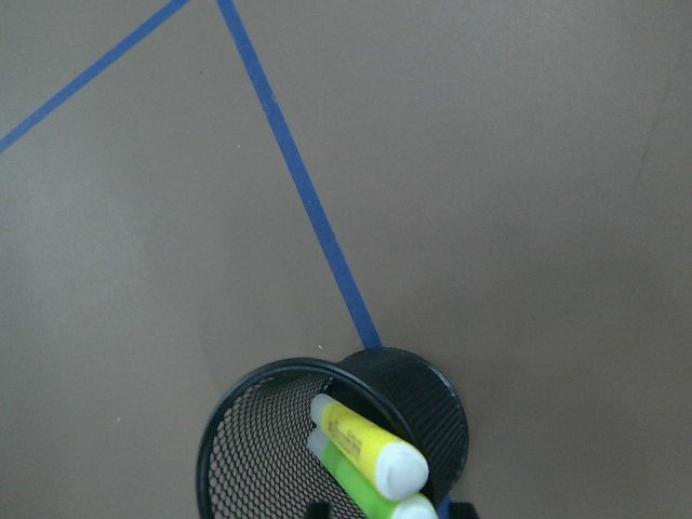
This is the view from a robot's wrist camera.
range to the point at [611, 144] (m): 0.234
viewer distance to the point at [18, 310] (m): 0.366
est. distance the point at [611, 144] to the point at [18, 310] (m): 0.399
the point at [314, 311] distance to camera (m): 0.281
